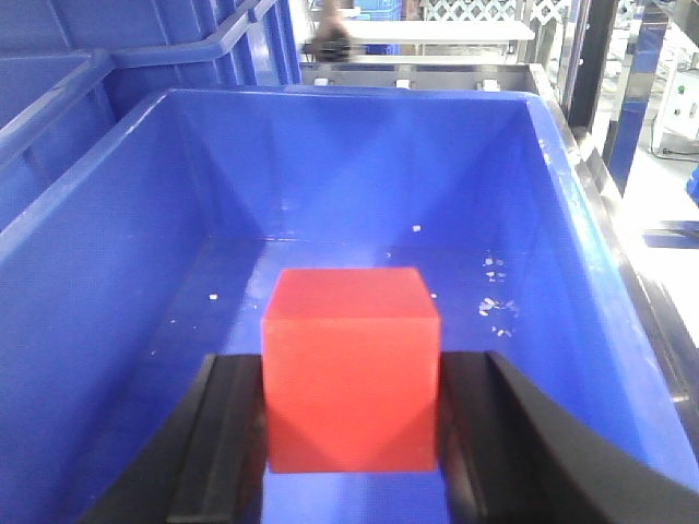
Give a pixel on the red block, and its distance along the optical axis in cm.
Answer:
(351,366), 10.5 cm

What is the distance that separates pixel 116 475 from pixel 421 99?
38.5cm

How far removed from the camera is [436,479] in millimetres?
376

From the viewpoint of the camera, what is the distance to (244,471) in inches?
3.26

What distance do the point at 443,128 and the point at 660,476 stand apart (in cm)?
45.4

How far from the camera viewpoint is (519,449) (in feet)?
0.28

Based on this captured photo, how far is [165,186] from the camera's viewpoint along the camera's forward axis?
499mm

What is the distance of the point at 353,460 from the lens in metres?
0.11

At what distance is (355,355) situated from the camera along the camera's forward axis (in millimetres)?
104

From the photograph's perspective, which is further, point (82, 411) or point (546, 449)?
point (82, 411)

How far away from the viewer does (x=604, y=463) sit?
0.07 m

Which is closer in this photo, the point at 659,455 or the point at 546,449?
the point at 546,449

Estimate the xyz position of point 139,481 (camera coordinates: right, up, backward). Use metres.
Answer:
(-0.030, -0.033, -0.077)

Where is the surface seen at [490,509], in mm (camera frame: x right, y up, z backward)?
(19, -36, -75)

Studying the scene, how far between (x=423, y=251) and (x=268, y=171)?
0.595 feet

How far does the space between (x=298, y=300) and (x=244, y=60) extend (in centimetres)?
51.8

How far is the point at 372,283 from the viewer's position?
123 millimetres

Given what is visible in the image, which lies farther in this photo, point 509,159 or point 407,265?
point 407,265
